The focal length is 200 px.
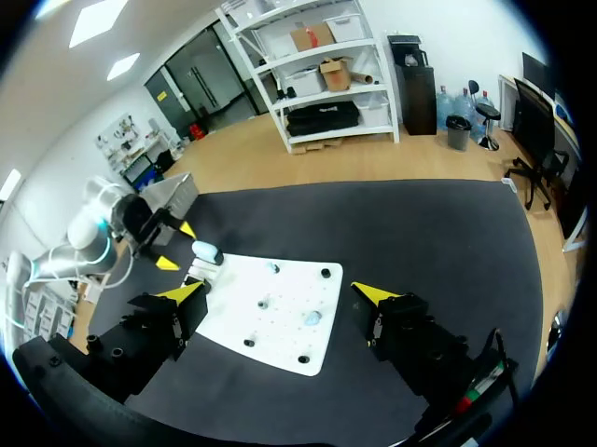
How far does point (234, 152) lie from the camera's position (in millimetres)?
2672

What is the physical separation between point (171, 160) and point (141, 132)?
1037 millimetres

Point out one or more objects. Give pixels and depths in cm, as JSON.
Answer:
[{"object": "board", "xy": [281, 312], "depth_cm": 25.4}]

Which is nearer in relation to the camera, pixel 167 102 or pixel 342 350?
pixel 342 350

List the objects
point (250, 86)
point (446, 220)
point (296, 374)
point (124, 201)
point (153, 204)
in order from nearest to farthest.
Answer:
point (296, 374), point (446, 220), point (124, 201), point (153, 204), point (250, 86)

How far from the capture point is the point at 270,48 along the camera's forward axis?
4.658ft

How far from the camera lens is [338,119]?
170.8cm

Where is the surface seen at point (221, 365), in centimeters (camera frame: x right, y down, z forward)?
(-9.6, 22.1, 22.2)

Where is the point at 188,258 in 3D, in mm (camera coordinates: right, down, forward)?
(-222, 93, 407)

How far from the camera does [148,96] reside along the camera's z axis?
3.067m

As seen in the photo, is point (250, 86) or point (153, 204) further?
point (250, 86)

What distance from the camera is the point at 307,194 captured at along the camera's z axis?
0.402m

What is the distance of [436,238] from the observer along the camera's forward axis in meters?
0.231

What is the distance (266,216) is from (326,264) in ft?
0.565

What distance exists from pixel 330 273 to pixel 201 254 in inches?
9.10

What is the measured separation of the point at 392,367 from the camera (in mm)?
153

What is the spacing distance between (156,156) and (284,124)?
3.108 metres

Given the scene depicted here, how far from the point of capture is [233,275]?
1.069 feet
